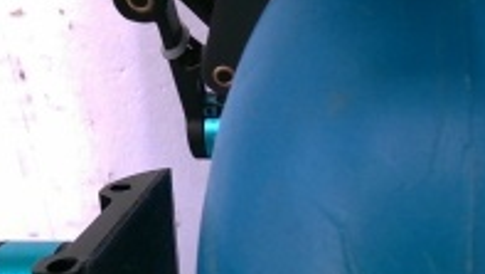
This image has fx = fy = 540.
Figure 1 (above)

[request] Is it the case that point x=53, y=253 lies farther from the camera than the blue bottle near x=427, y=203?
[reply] Yes
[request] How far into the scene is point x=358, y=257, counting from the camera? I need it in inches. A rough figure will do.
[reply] 2 inches
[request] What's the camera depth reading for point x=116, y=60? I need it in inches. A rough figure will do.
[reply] 12 inches
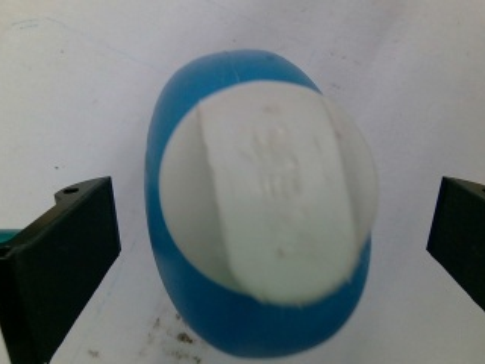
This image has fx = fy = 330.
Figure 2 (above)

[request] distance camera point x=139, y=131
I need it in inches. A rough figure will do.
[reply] 10 inches
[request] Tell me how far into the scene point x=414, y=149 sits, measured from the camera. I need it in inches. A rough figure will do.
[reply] 10 inches
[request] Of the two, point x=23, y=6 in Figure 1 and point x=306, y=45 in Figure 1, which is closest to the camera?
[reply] Point x=306, y=45 in Figure 1
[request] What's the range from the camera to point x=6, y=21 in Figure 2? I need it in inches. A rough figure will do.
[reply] 10 inches
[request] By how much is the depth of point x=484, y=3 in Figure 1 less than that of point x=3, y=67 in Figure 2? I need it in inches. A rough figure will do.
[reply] 8 inches
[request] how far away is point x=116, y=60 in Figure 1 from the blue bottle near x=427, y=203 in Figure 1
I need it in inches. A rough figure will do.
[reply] 10 inches
